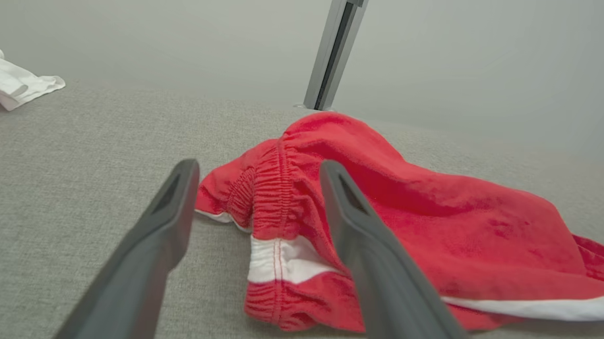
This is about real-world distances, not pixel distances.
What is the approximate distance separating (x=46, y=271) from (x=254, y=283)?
0.391 ft

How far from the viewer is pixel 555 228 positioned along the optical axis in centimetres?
24.8

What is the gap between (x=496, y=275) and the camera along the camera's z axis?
0.683ft

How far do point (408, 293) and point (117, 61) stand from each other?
0.724m

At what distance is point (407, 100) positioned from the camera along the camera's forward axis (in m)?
0.789

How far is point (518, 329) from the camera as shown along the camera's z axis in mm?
220

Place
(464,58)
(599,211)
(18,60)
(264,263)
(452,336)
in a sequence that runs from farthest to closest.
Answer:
(464,58), (18,60), (599,211), (264,263), (452,336)

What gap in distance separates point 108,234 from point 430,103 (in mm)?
774

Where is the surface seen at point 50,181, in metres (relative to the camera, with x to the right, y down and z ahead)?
(-0.182, 0.009, 0.215)

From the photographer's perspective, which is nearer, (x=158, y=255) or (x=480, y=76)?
(x=158, y=255)

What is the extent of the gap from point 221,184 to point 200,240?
1.54 inches

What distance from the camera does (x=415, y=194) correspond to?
207mm

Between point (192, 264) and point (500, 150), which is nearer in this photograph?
point (192, 264)

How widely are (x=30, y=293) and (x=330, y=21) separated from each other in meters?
0.646

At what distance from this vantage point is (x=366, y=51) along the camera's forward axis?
704mm

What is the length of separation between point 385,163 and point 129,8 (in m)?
0.606

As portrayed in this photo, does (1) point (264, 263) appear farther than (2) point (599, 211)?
No

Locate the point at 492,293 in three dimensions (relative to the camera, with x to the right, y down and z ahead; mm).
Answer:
(113, 73, 204)

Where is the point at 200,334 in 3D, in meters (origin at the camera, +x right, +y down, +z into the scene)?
(-0.052, 0.085, 0.166)

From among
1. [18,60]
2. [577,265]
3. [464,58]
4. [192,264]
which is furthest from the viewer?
[464,58]

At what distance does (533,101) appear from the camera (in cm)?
83.3

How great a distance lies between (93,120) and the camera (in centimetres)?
29.1

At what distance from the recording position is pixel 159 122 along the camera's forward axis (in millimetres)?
317
